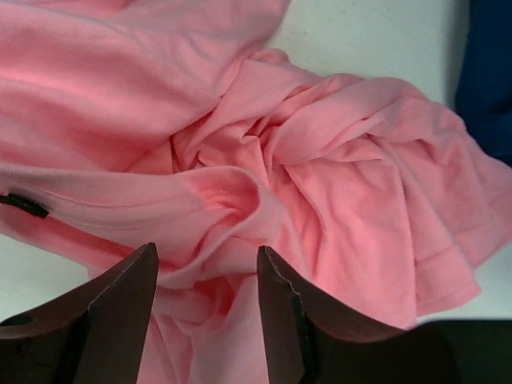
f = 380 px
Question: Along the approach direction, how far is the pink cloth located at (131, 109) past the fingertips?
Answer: 2.6 inches

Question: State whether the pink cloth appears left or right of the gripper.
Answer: left

